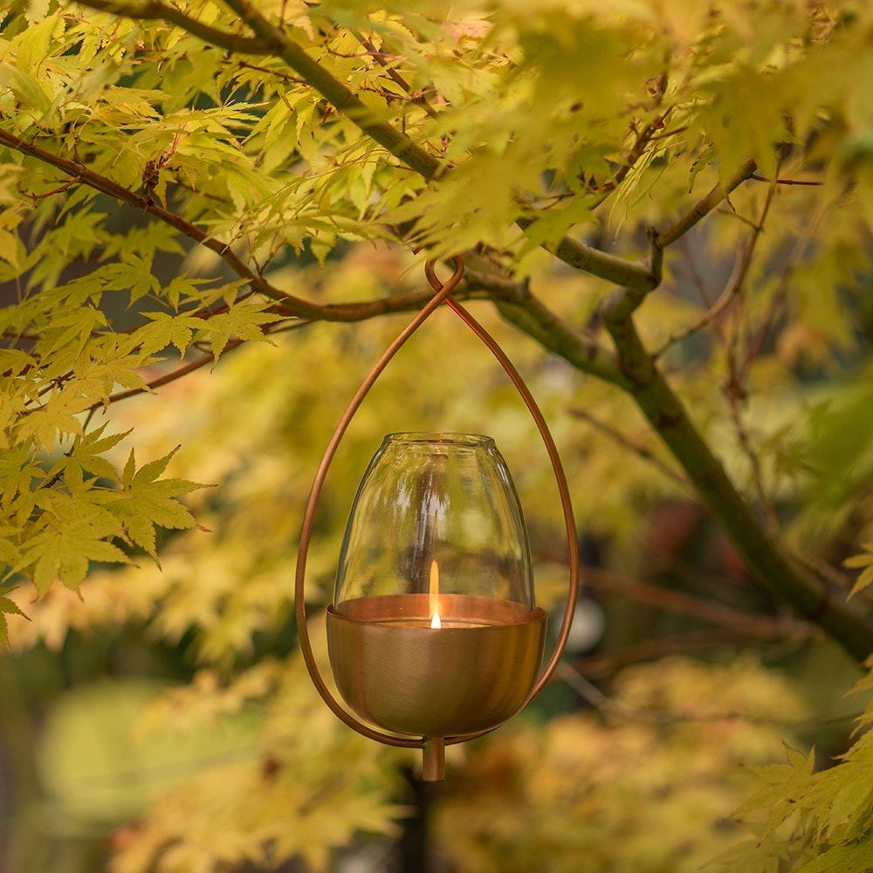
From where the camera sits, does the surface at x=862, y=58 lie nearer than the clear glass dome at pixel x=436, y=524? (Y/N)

Y.

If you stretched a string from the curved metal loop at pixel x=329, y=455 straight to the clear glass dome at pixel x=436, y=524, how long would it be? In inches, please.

About 3 inches.

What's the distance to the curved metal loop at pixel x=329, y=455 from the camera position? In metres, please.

About 0.69 metres.

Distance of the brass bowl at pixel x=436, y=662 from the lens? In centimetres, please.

About 67 centimetres.

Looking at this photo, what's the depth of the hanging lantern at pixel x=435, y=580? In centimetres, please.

About 72 centimetres.

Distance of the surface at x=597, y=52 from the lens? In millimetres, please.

About 567 millimetres.

